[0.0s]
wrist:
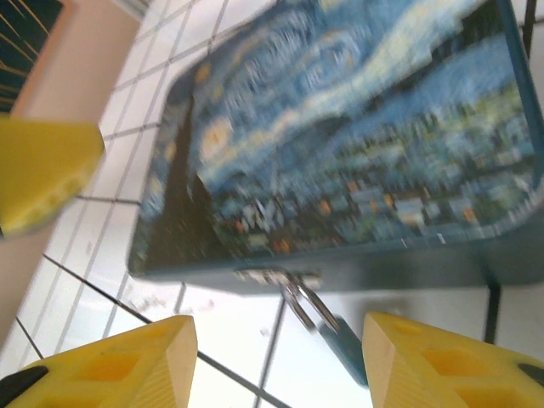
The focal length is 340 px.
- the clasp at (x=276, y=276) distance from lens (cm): 11.8
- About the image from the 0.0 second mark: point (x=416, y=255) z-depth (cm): 8.5
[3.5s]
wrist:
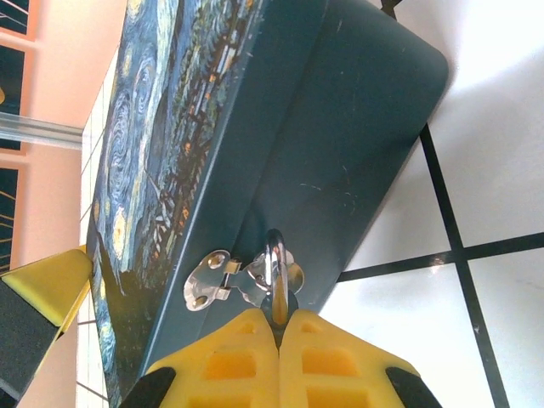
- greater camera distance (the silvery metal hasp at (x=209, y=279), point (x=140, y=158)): point (x=140, y=158)
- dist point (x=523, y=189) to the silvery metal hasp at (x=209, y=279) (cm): 9.5
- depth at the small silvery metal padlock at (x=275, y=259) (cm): 9.5
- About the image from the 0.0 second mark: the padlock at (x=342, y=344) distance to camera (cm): 13.1
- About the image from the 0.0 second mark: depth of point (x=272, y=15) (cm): 15.6
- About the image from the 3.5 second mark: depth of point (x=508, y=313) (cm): 9.6
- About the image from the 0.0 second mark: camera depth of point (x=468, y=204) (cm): 7.3
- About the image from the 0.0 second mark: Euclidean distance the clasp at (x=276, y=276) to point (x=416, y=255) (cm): 5.0
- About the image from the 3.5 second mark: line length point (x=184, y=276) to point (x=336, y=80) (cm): 6.9
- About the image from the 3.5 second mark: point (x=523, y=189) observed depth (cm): 9.5
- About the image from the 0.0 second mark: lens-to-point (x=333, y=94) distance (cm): 11.2
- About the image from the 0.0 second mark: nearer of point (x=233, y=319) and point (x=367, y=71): point (x=367, y=71)
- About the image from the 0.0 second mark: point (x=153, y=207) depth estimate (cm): 17.1
